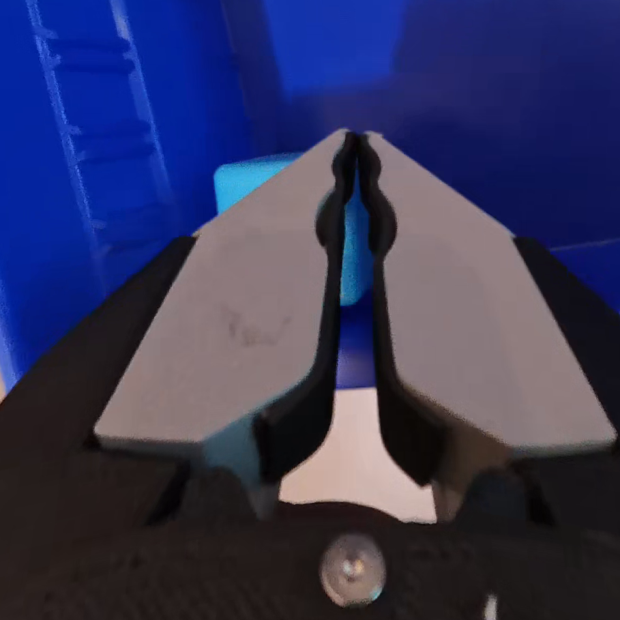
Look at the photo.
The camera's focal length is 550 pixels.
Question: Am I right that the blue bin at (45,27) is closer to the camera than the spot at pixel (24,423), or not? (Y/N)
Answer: N

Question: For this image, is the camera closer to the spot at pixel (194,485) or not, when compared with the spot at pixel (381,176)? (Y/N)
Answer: Y

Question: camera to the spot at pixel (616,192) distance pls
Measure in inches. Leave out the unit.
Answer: 6.1

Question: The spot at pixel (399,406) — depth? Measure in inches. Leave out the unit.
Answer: 3.0

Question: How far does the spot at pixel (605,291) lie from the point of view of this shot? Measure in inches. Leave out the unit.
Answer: 5.3

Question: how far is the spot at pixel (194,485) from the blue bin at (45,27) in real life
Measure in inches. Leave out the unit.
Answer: 4.5

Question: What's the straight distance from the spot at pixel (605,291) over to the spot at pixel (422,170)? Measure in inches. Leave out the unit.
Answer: 2.4

